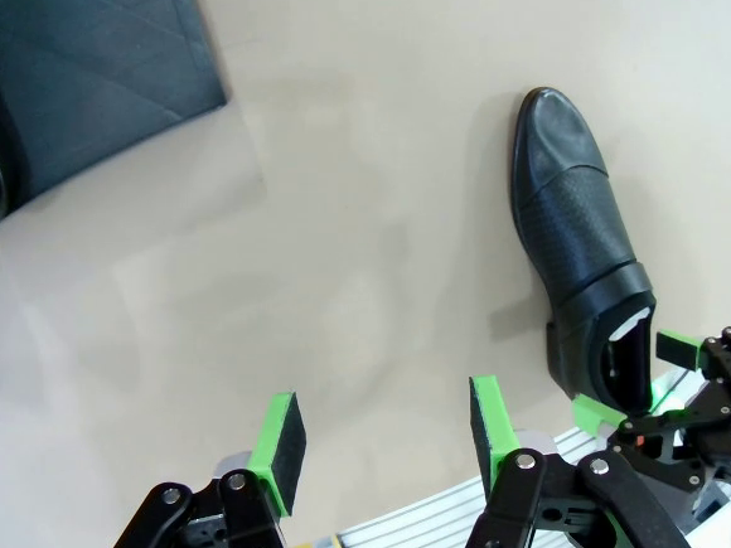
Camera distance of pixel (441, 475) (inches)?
16.1 in
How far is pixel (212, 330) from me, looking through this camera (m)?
0.329 m
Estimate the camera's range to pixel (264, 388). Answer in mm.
350 mm
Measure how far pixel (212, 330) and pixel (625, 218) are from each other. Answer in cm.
37.2 cm
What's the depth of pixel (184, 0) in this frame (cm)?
20.1 cm
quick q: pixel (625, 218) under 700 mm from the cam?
yes
